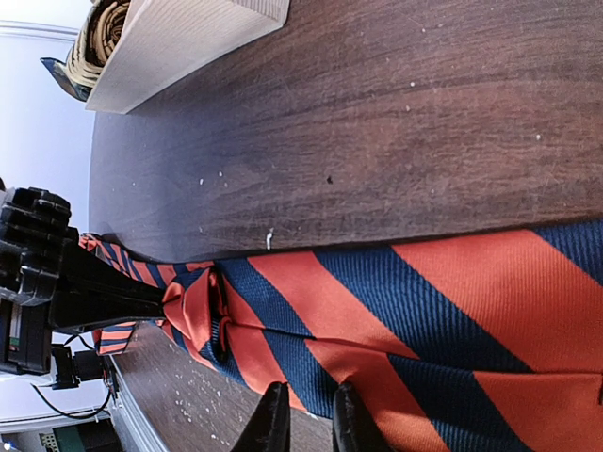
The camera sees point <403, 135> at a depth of 0.081 metres.
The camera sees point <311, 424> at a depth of 0.107 metres.
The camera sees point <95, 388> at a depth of 0.640 metres.
